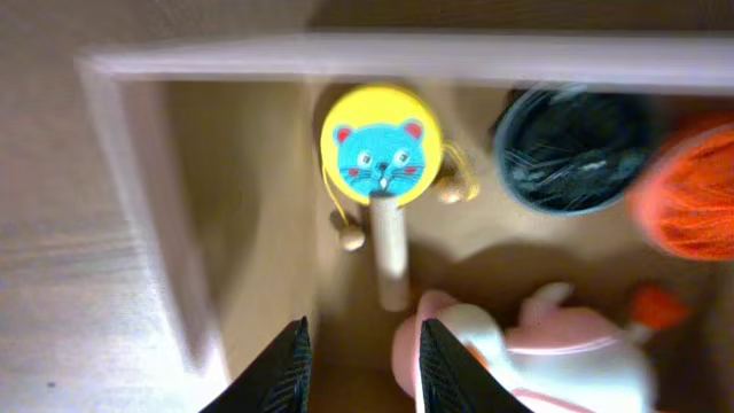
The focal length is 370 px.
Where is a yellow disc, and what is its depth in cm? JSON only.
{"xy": [381, 132], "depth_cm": 14.9}
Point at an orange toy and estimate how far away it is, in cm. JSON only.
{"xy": [681, 195], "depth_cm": 12.6}
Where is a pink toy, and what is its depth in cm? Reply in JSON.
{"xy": [567, 360], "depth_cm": 14.9}
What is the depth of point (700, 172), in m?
0.123
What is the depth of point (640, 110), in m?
0.120
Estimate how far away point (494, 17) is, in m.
0.133
